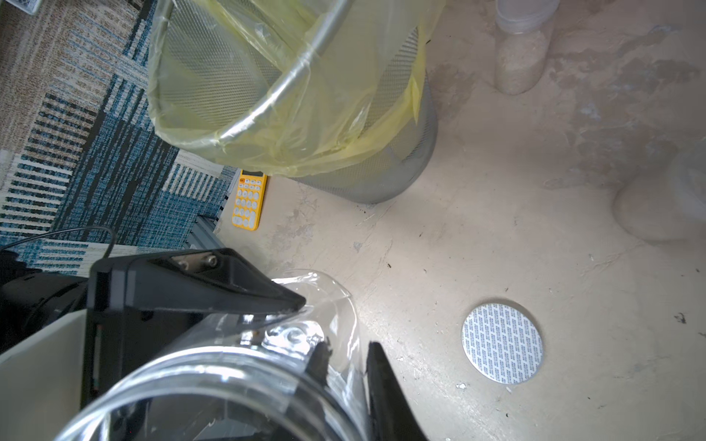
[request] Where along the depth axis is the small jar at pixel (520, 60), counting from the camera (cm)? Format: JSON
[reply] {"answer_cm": 29.1}
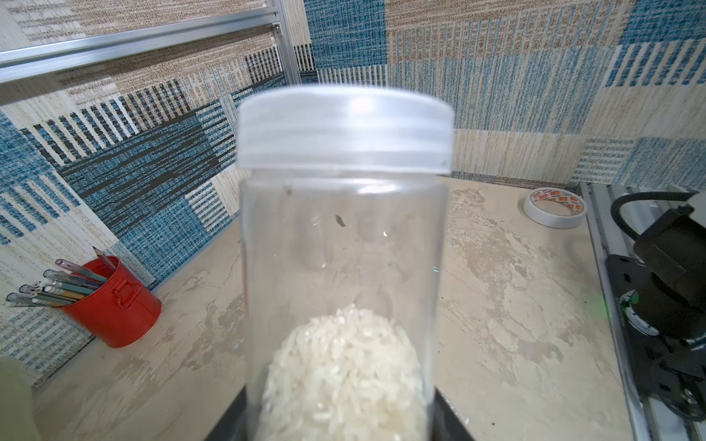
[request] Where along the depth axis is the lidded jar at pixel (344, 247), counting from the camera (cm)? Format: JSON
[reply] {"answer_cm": 6.5}
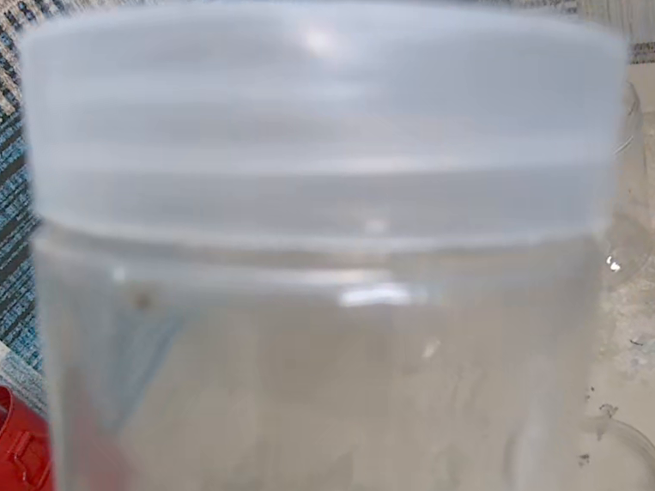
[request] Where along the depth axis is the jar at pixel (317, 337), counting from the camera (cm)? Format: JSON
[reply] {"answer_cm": 5.7}
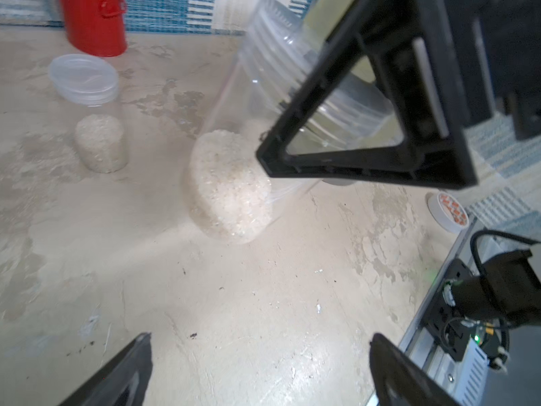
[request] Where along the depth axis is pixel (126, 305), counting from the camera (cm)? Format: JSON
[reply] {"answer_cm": 23.1}
